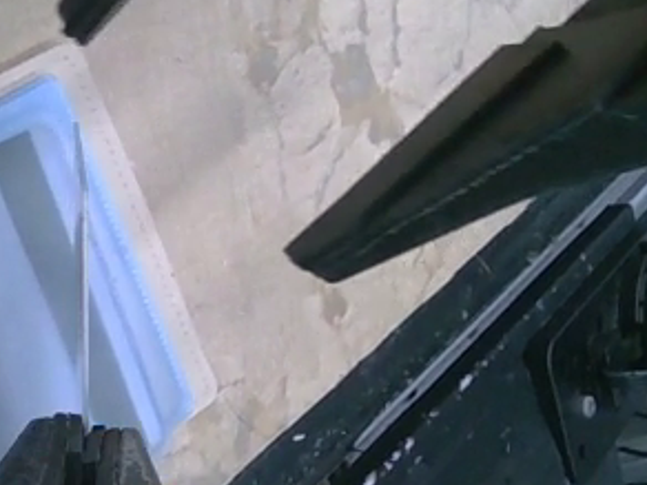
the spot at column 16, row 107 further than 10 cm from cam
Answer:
yes
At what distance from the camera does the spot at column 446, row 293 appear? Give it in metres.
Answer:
0.374 m
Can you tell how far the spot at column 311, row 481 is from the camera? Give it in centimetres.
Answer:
31.0 cm
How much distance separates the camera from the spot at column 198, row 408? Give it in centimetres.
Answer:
26.2 cm
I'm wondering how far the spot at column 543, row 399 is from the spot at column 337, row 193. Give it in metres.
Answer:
0.153 m
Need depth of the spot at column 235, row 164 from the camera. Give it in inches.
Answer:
11.1 in
